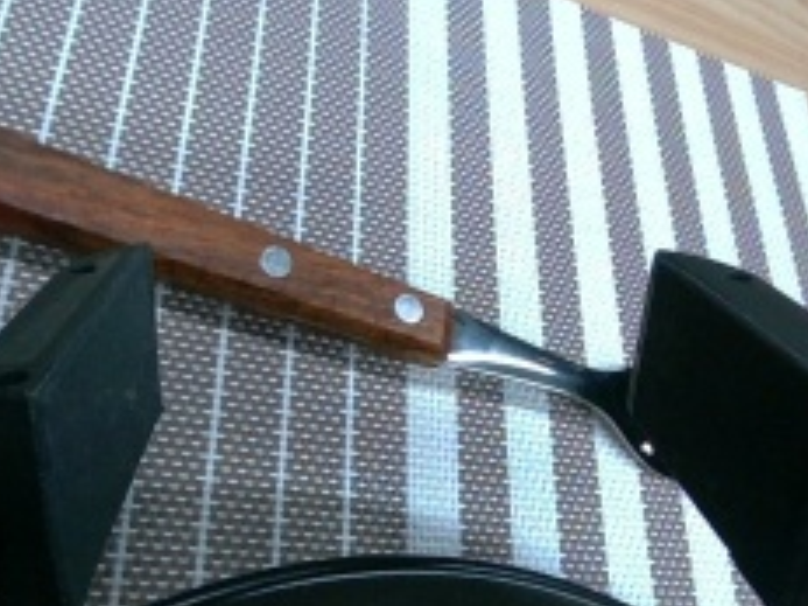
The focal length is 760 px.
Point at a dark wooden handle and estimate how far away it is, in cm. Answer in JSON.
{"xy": [12, 183], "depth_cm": 12.5}
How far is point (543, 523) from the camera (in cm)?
15.0
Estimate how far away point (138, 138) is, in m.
0.15
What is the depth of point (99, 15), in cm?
15.4
